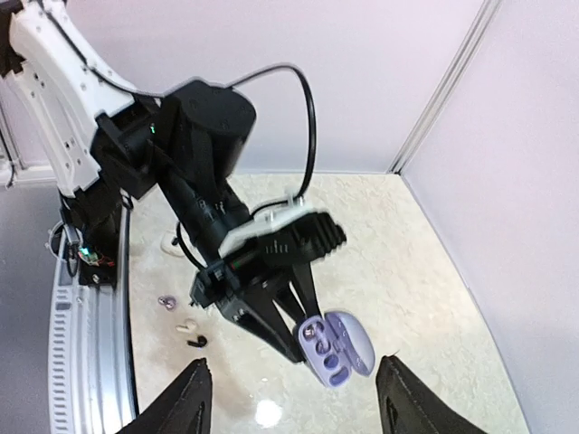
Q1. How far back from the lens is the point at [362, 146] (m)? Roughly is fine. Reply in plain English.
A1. Relative to the camera, the point at [362, 146] sits at a depth of 0.80 metres.

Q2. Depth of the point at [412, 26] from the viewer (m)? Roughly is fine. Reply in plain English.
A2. Looking through the camera, the point at [412, 26] is about 0.54 metres away.

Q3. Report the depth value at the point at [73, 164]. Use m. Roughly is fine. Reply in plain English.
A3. The photo places the point at [73, 164] at a depth of 0.34 metres.

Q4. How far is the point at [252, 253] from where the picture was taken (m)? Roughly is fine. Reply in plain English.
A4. The z-distance from the camera to the point at [252, 253] is 0.23 metres.

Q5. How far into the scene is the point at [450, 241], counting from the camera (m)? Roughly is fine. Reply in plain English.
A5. The camera sees the point at [450, 241] at a depth of 0.71 metres.

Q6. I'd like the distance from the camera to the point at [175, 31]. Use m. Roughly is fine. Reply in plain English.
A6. The point at [175, 31] sits 0.44 metres from the camera.

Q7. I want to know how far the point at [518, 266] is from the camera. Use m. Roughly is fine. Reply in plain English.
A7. The camera is separated from the point at [518, 266] by 0.53 metres.

